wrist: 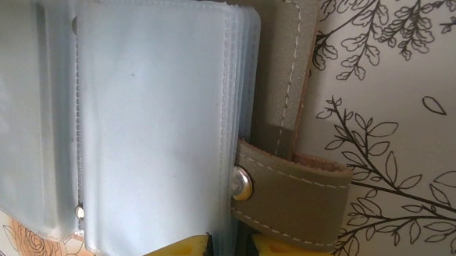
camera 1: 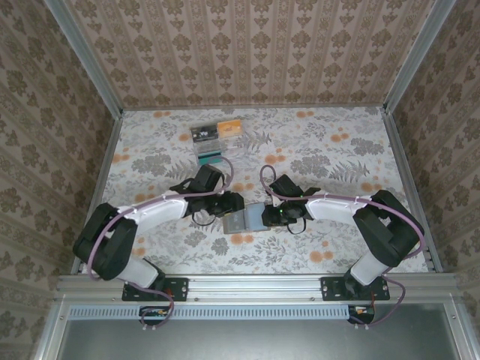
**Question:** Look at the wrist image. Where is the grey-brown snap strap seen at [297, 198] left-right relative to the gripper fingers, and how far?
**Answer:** right 1.5 cm

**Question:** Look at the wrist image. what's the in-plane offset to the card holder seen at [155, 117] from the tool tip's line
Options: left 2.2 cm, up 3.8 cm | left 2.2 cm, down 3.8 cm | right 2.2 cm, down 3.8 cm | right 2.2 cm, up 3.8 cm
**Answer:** left 2.2 cm, up 3.8 cm

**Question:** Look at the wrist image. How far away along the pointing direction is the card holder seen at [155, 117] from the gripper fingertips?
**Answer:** 1.2 cm

